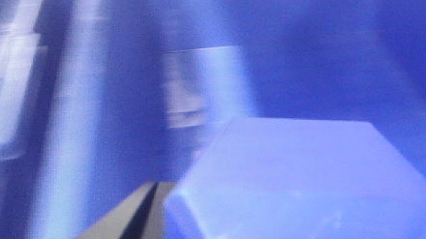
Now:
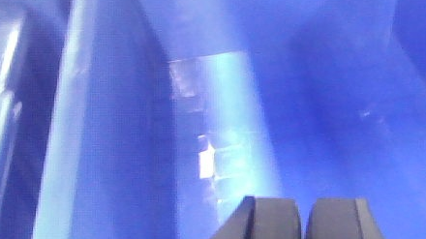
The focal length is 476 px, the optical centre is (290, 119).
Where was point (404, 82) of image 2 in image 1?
[385, 73]
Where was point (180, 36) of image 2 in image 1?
[179, 27]
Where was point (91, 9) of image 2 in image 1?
out of view
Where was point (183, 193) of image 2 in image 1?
[177, 160]
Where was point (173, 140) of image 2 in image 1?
[169, 117]
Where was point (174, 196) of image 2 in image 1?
[169, 163]
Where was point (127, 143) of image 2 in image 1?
[129, 101]
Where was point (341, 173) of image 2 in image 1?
hidden
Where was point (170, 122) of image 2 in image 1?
[167, 102]
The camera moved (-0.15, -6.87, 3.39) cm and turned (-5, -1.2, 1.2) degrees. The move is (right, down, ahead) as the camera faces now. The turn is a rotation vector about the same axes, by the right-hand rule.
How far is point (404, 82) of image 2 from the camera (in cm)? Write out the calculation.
Same point in image 1: (385, 73)
Lens distortion: small
Without the rotation = (385, 73) rotated by (5, 1.2, -1.2) degrees = (395, 28)
Shift in y = 28 − 82 = -54 px
Pixels from centre = 28 − 119 = -91 px
Depth = (focal length × move down − pixels from centre × move ahead) / shift = (476 × (-6.87) − (-91) × 3.39) / (-54) = (-3270.12 − (-308.49)) / (-54) = -2961.63 / (-54) = 54.8 cm
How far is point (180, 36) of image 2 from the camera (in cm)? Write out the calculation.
Same point in image 1: (179, 27)
Lens distortion: small
Without the rotation = (179, 27) rotated by (5, 1.2, -1.2) degrees = (185, -14)
Shift in y = -14 − 36 = -50 px
Pixels from centre = -14 − 119 = -133 px
Depth = (focal length × move down − pixels from centre × move ahead) / shift = (476 × (-6.87) − (-133) × 3.39) / (-50) = (-3270.12 − (-450.87)) / (-50) = -2819.25 / (-50) = 56.4 cm
